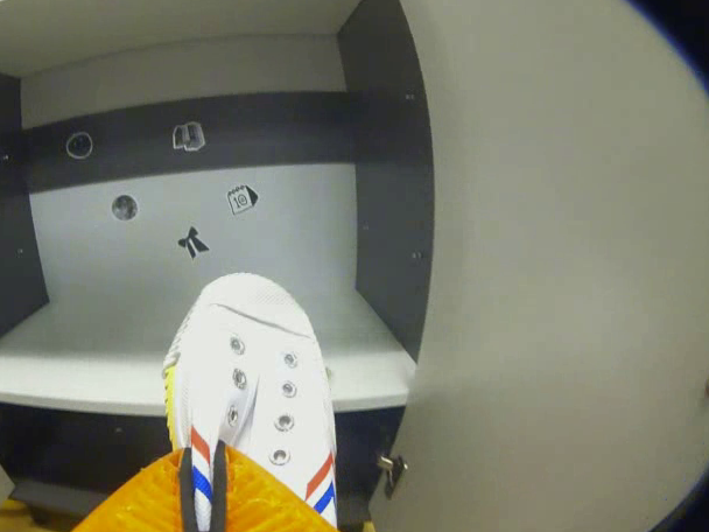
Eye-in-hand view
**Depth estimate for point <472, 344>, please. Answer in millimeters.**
I'd estimate 236 mm.

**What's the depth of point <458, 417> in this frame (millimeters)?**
Roughly 242 mm.

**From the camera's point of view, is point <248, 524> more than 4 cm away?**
Yes

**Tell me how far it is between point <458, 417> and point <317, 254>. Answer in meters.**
Best guess: 0.366 m.

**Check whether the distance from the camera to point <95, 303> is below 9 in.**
No

